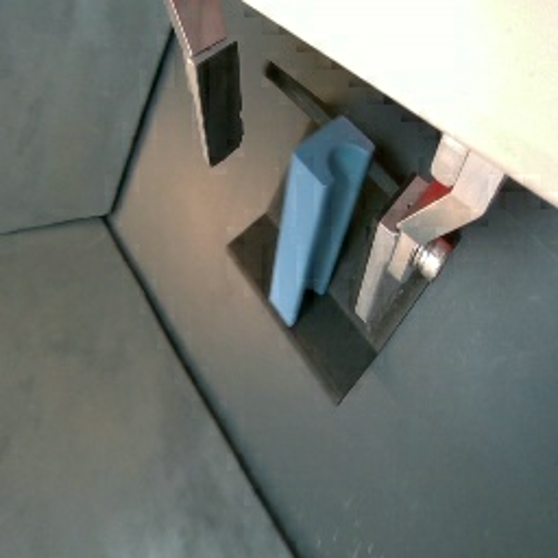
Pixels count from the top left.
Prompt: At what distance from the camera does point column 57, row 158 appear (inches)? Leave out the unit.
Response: 14.4

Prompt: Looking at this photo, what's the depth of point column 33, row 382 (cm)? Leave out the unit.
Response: 33.3

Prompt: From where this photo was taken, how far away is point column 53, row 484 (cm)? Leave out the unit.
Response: 30.0

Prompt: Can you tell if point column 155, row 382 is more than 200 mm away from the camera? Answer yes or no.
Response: yes

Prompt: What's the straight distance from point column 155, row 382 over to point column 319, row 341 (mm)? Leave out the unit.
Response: 181

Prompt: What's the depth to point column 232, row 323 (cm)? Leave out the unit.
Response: 31.0

